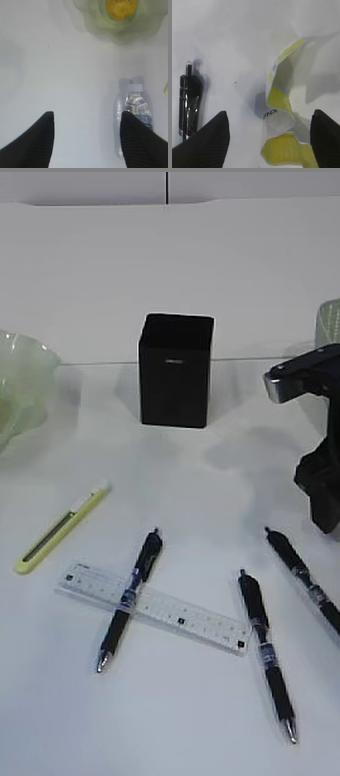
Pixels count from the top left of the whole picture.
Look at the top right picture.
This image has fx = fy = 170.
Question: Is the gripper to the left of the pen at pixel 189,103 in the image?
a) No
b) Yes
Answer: a) No

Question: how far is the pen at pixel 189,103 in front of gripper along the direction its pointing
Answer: 15 millimeters

